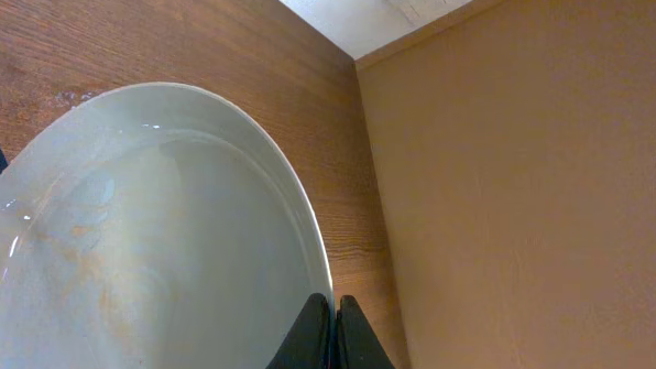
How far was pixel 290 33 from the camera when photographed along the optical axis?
619 millimetres

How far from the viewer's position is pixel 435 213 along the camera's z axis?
0.669 m

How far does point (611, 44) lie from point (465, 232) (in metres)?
0.371

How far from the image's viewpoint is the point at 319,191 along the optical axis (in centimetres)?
55.6

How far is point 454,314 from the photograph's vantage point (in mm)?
626

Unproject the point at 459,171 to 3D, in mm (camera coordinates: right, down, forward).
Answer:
(242, -24, 654)

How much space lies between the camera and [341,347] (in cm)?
6.8

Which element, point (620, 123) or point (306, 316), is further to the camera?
point (620, 123)

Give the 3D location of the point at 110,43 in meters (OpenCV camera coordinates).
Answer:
(-0.201, -0.131, 0.328)

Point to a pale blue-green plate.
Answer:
[146,238]

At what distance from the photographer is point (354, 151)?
0.704 metres

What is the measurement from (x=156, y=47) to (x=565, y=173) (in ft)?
1.966

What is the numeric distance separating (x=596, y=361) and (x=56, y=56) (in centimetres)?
73.6

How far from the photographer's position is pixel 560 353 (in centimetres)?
53.3

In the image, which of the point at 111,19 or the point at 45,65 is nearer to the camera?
the point at 45,65

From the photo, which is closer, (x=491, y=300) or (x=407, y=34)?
(x=491, y=300)

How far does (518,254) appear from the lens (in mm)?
583

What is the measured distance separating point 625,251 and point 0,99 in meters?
0.721
